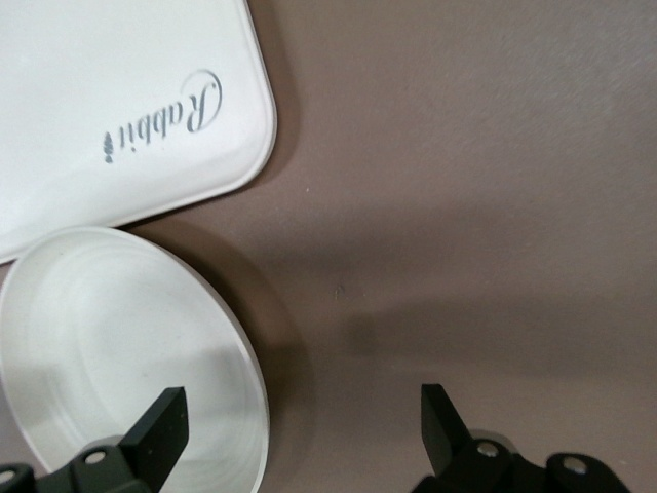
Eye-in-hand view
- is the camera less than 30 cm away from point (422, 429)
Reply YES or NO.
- YES
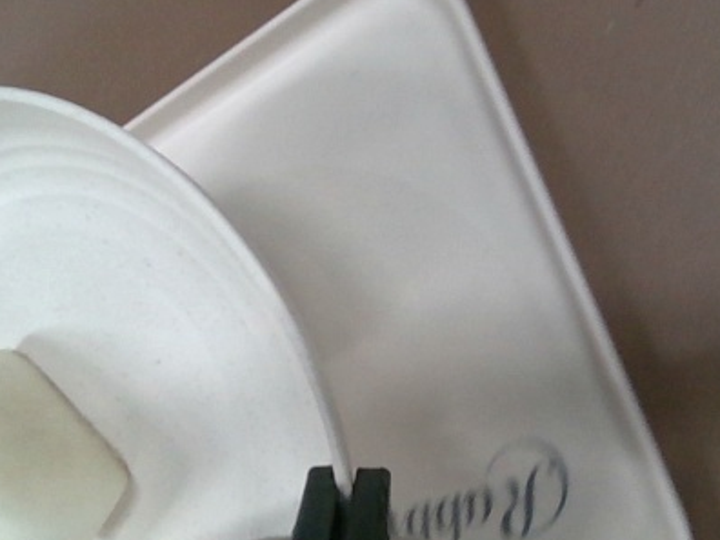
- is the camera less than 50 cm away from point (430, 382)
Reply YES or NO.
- YES
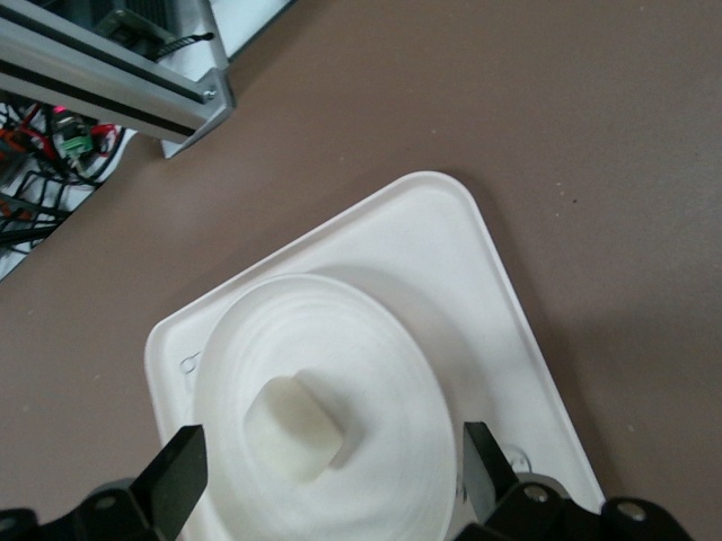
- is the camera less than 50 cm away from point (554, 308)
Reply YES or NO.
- YES
